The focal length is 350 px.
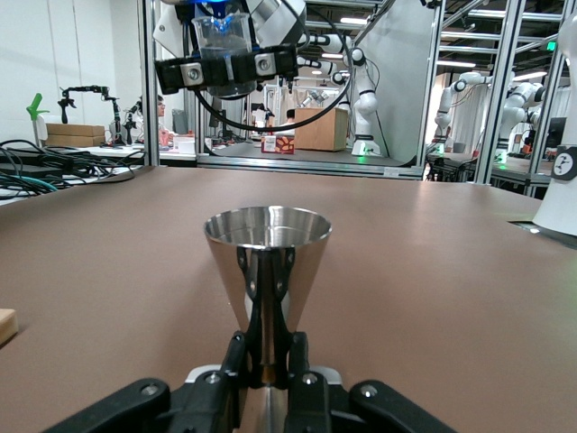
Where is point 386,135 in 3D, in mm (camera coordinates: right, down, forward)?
(649, -580, 2398)

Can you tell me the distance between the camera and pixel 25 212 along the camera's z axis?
0.564m

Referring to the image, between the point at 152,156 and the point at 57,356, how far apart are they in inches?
42.29

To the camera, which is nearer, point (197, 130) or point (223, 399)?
point (223, 399)

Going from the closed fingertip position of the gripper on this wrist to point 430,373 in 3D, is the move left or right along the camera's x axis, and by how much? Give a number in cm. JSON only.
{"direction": "right", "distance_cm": 10.3}

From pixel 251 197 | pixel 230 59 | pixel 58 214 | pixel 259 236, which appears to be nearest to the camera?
pixel 259 236

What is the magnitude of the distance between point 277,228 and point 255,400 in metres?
0.075

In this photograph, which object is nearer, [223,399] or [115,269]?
[223,399]

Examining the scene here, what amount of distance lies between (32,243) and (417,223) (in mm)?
588

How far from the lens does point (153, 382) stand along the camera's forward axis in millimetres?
114

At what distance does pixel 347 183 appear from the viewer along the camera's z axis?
109.0 centimetres

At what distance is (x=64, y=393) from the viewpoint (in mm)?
196

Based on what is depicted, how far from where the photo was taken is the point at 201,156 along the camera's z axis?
1791 millimetres

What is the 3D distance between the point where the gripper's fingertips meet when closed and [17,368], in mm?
169

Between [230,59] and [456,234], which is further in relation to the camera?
[456,234]

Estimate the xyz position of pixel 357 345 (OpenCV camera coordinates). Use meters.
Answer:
(0.049, 0.093, 0.259)

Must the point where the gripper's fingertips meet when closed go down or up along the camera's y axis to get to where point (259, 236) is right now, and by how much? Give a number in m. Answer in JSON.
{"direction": "up", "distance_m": 0.056}

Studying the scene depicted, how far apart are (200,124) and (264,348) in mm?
1835

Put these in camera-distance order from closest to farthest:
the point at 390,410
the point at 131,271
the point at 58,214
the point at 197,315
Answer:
the point at 390,410 < the point at 197,315 < the point at 131,271 < the point at 58,214

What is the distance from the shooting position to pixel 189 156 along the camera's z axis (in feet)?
5.858

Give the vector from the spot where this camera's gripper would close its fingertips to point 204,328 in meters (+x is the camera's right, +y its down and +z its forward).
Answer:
(-0.057, 0.021, 0.103)

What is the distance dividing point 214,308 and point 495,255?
15.42 inches

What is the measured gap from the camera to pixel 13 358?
0.222 metres

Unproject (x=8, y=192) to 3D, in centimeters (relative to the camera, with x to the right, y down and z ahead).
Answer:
(-58.1, -5.6, 71.0)

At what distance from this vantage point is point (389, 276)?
390 mm

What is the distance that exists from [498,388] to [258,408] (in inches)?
6.42

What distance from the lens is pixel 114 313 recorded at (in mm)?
282
